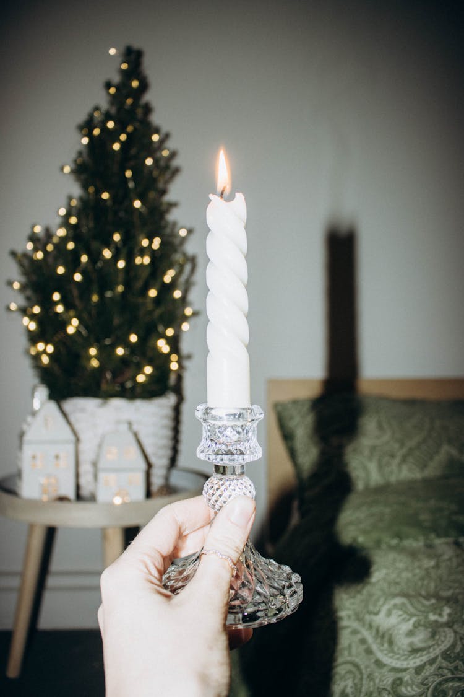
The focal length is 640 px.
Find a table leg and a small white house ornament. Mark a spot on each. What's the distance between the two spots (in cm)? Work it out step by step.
Table leg: at (27, 596), depth ≈ 92.5 cm
Small white house ornament: at (47, 451), depth ≈ 88.1 cm
Offset across the image ≈ 22.1 cm
Depth offset = 92.5 − 88.1 = 4.4 cm
Straight-line distance = √(offset across the image² + depth offset²) = √(22.1² + 4.4²) = 22.5 cm
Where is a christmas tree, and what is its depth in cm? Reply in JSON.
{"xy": [111, 258], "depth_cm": 92.5}
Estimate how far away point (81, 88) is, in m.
1.116
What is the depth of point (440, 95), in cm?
116.7
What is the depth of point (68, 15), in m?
1.118
